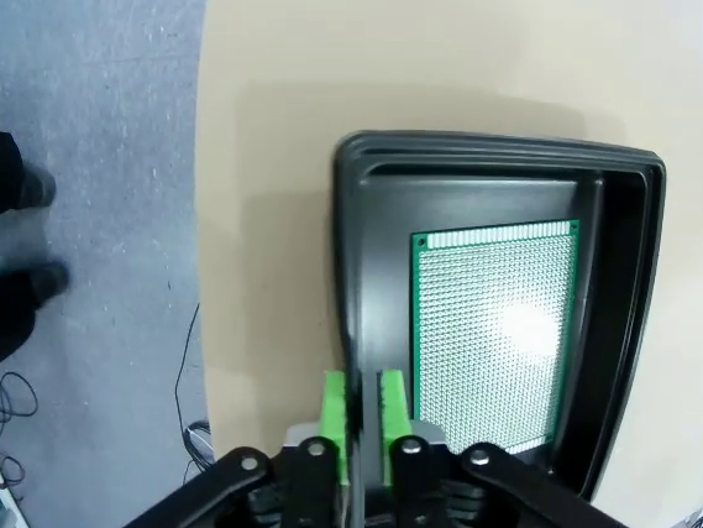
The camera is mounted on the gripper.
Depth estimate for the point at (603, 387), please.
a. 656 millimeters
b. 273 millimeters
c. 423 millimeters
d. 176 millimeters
d
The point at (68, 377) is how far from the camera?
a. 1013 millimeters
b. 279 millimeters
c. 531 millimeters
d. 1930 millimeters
a
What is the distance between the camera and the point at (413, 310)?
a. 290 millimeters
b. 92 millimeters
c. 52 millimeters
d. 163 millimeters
d
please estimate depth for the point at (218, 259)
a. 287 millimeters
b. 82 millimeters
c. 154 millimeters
c
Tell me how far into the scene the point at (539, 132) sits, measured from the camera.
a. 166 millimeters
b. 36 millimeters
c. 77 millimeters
a
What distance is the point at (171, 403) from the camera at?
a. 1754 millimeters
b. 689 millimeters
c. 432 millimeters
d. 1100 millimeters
d
